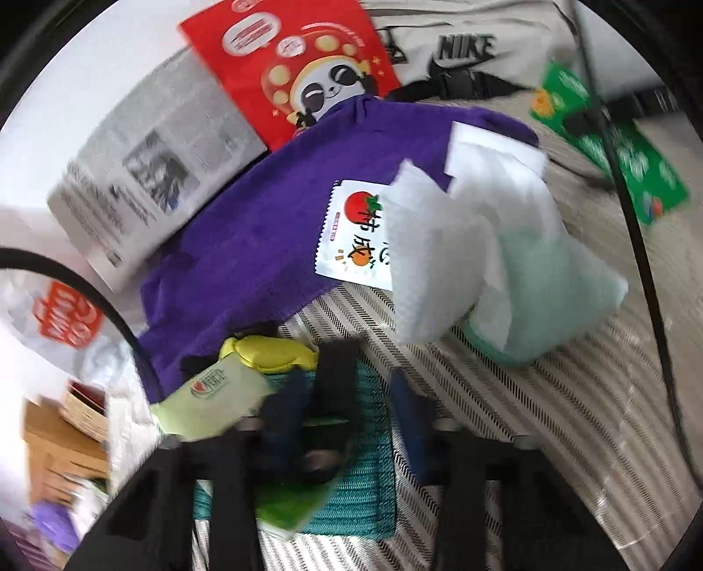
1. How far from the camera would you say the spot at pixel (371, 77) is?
11.1 inches
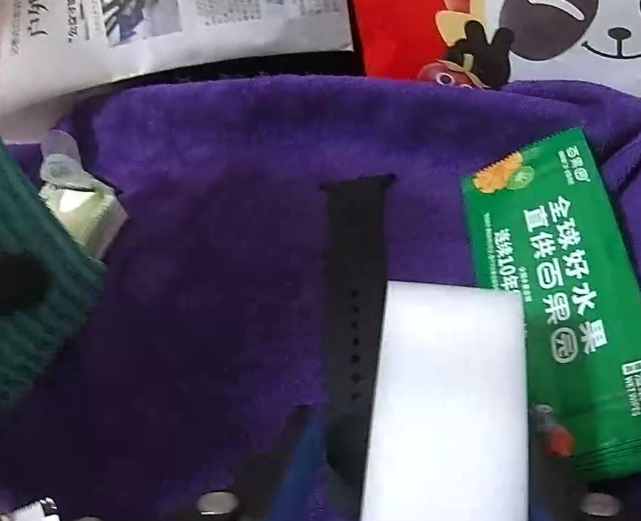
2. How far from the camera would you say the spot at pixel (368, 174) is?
7.7 inches
